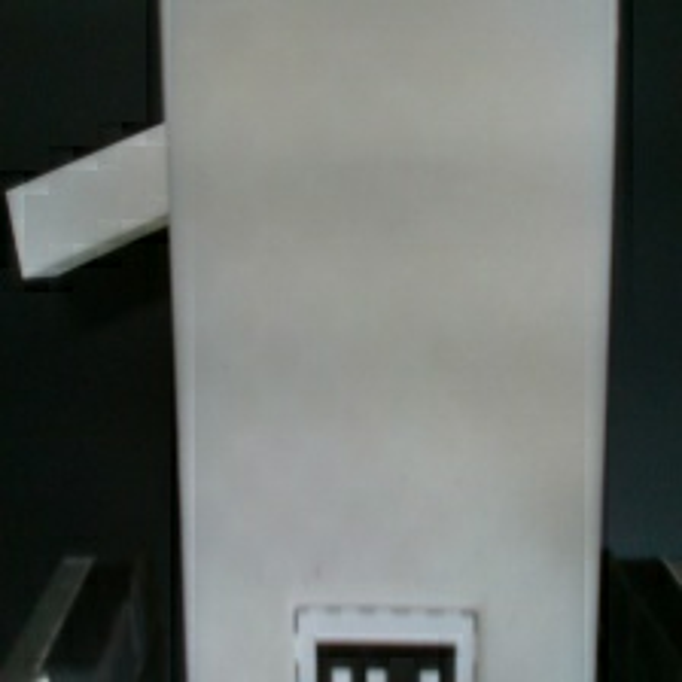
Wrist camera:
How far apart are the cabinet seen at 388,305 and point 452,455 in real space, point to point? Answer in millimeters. approximately 14 millimeters
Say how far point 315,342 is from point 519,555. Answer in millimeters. approximately 32 millimeters
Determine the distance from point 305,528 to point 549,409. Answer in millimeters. approximately 34 millimeters
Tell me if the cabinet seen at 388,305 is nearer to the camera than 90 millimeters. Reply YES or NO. YES
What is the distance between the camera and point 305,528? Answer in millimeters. approximately 67 millimeters
